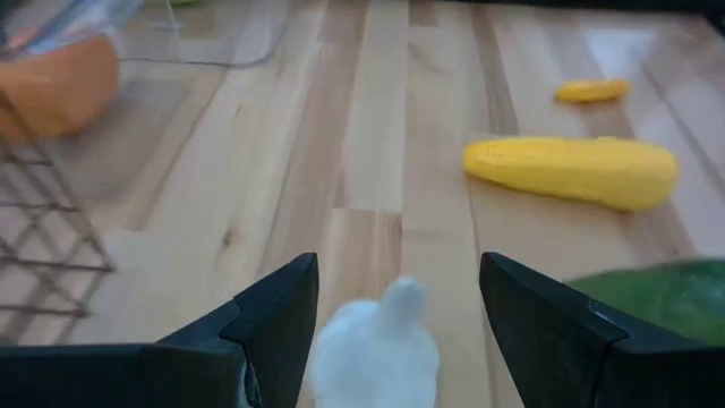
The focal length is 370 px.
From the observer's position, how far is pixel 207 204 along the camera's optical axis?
23.3 centimetres

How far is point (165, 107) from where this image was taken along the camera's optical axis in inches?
11.43

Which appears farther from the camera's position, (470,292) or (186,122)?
(186,122)

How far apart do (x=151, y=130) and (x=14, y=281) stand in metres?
0.127

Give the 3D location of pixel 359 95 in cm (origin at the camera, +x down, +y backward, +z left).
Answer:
(-9.2, -30.3, 0.5)

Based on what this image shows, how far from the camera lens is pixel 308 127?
0.913 feet

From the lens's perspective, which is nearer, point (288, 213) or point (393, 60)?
point (288, 213)

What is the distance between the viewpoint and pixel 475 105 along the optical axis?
0.298m

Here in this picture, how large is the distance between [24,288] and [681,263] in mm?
335

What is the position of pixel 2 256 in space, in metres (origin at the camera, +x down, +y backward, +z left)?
(0.028, -0.207, 0.207)

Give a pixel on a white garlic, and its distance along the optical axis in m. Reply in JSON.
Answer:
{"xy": [376, 351], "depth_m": 0.139}

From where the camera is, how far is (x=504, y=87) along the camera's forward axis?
0.314 metres

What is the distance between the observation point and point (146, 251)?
0.693 feet

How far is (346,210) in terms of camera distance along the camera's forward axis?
231mm

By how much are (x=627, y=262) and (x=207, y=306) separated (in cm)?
23.6

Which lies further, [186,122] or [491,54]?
[491,54]

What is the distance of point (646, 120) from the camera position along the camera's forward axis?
29.0 cm

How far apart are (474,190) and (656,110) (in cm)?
19.0
